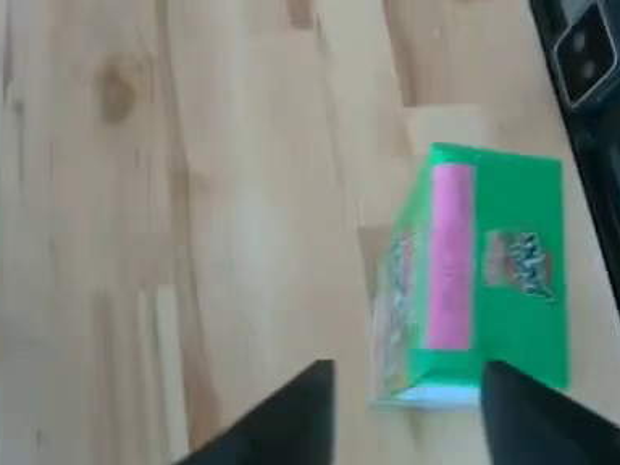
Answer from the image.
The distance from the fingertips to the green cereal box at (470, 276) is 0.047 m.
